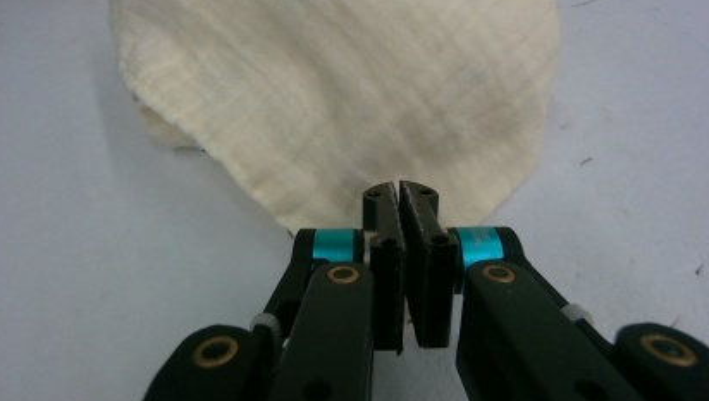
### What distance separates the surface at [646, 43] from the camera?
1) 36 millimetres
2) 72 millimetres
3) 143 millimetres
3)

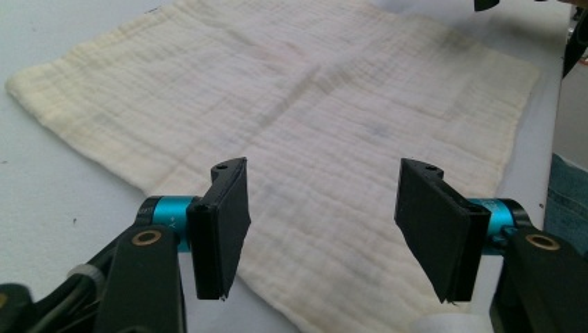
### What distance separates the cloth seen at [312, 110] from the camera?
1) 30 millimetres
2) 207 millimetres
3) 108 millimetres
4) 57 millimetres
2)

